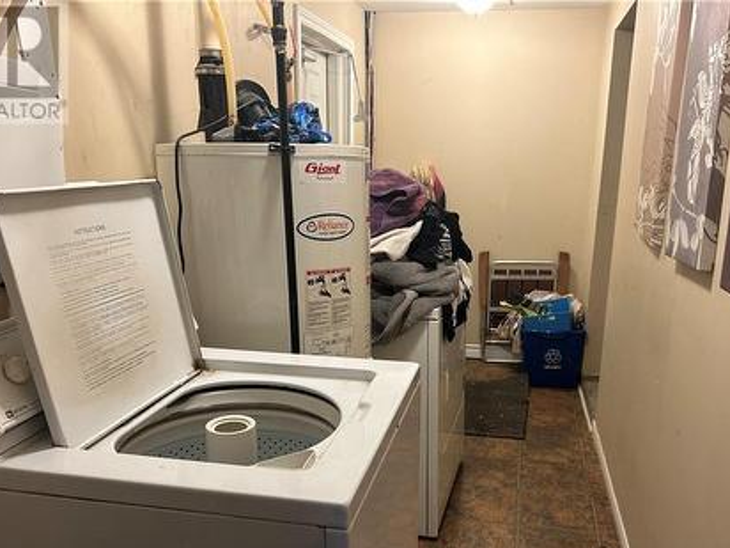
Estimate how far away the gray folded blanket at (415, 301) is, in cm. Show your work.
Edge pixels: (370, 291), (459, 291)
Actual size ≈ 30.2 cm
Size in pixels = 459 − 370 = 89 px
Focal length ≈ 650 px
Distance = focal length × actual size ÷ size in pixels = 650 × 30.2 ÷ 89 = 220.6 cm
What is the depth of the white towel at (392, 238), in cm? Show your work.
Edge pixels: (369, 244), (422, 225)
Actual size ≈ 19.7 cm
Size in pixels = √((422 − 369)² + (244 − 225)²) = 56 px
Distance = focal length × actual size ÷ size in pixels = 650 × 19.7 ÷ 56 = 228.7 cm
